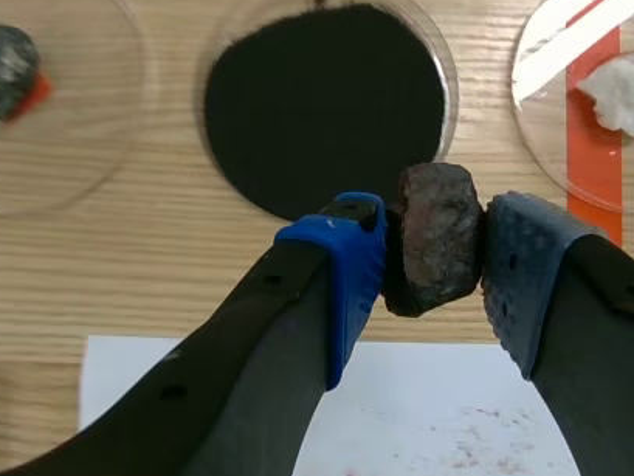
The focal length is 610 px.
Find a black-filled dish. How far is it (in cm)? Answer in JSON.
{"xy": [323, 109], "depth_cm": 20.6}
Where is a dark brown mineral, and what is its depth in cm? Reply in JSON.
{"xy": [436, 238], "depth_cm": 12.8}
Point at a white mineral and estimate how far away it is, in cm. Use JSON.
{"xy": [631, 89], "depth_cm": 20.4}
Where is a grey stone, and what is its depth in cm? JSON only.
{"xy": [2, 64], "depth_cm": 19.0}
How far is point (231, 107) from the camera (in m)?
0.205
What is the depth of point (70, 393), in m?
0.196
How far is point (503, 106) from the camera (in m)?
0.214
